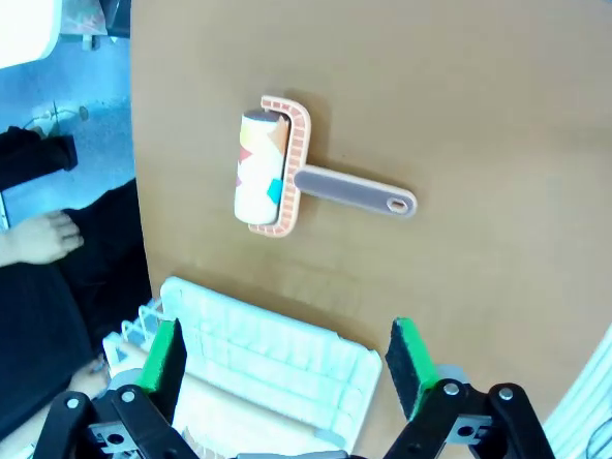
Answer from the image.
Is it the lint roller near 276,171 or point 23,102 that's farther from the camera? point 23,102
Figure out the depth difference between point 84,40 and the closer point 298,312
[inches] Just the number. 31.6
Guess how far the table near 462,99 is from the lens. [inches] Just the number. 11.1
Looking at this photo, is point 343,1 or point 335,145 farther from where the picture was taken? point 335,145
Distance of point 592,392 from the lens? [inches] Just the number. 17.0
the depth at point 287,71? [inches] Just the number. 12.8
how far between point 335,145 and point 592,392
[inches] Just the number. 21.9
